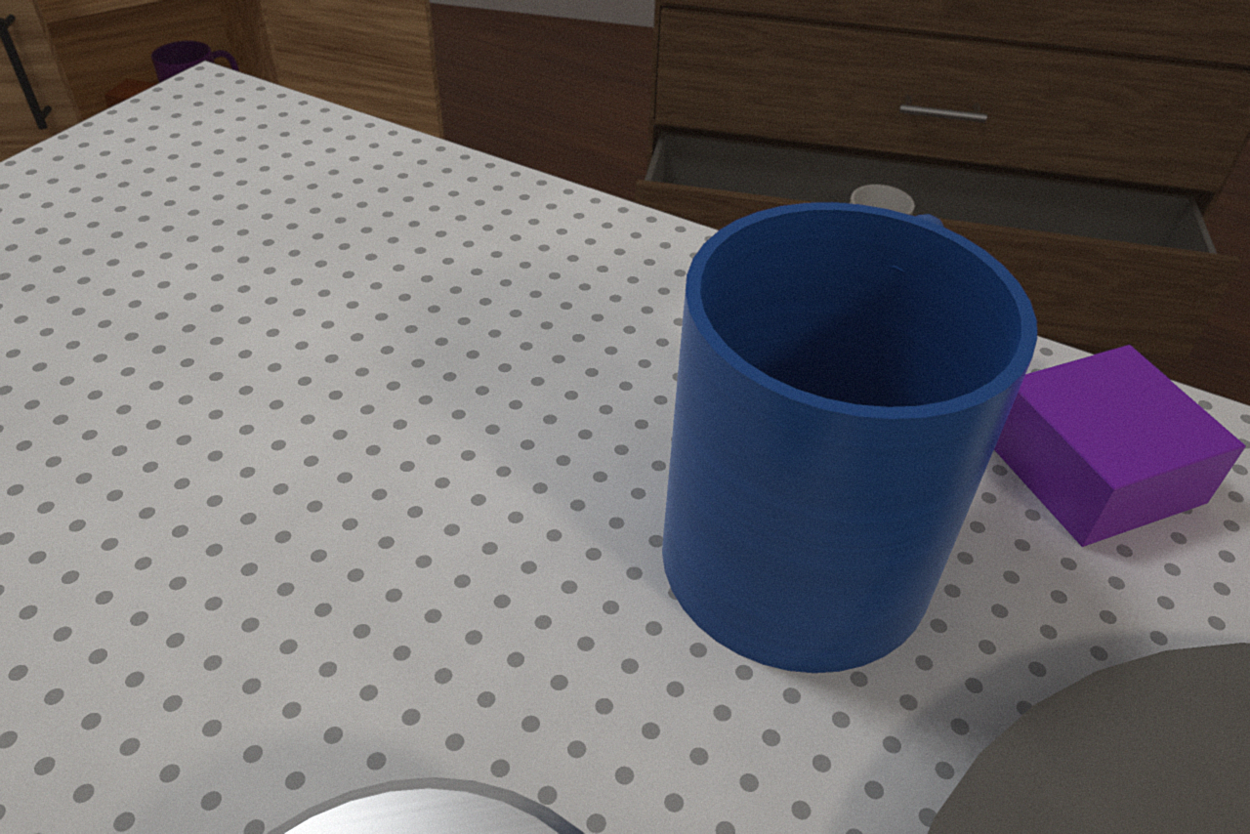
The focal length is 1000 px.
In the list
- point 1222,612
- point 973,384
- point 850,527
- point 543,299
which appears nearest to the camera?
point 850,527

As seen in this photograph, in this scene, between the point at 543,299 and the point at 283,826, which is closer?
the point at 283,826

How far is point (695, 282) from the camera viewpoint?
0.663 feet

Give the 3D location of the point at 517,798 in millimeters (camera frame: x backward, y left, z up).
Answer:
(-177, 19, -68)

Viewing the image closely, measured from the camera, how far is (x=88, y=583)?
0.808ft

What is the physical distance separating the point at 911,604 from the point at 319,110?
0.32 metres

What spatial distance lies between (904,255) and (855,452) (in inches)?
2.56

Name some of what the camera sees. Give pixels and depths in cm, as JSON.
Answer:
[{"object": "mug", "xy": [815, 479], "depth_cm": 18.9}]

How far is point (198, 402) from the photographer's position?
0.29 m

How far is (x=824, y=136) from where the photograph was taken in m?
1.31

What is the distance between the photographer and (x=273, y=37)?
146.2 centimetres

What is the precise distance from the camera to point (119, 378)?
0.30 meters

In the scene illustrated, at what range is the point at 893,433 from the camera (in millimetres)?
178

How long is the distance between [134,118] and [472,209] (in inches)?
6.22

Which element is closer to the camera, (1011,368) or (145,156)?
(1011,368)

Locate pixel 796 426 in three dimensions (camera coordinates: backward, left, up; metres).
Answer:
(-0.182, -0.031, -0.002)

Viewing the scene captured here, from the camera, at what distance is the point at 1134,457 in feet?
0.84

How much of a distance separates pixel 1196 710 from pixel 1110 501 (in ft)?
0.18
